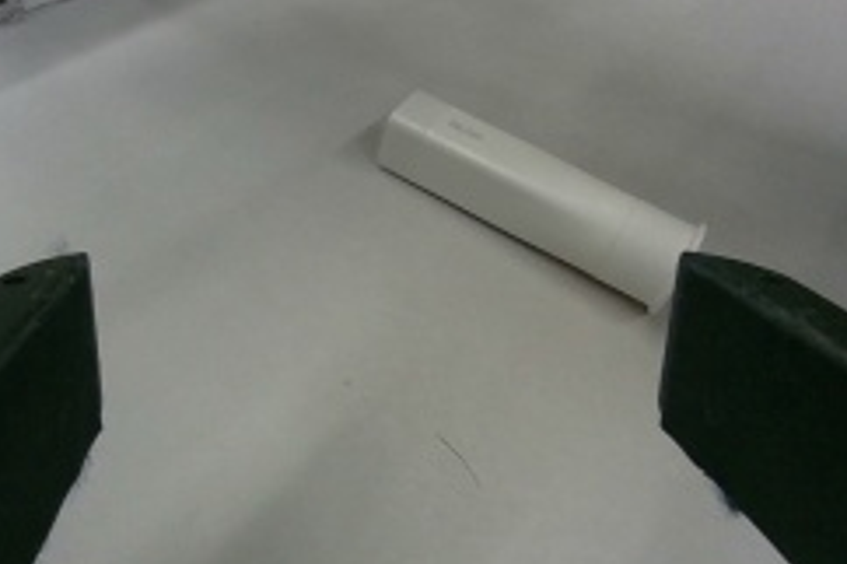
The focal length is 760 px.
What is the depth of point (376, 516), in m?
0.157
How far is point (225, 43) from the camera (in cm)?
26.0
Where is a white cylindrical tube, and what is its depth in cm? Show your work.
Position in the image: (593, 225)
Edge pixels: (515, 233), (555, 159)
Apparent size = √((555 - 515)² + (233 - 159)²) = 84 px
Real size ≈ 2.3 cm
Depth = focal length · real size / apparent size = 760 · 2.3 / 84 = 20.8 cm
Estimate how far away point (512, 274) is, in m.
0.209
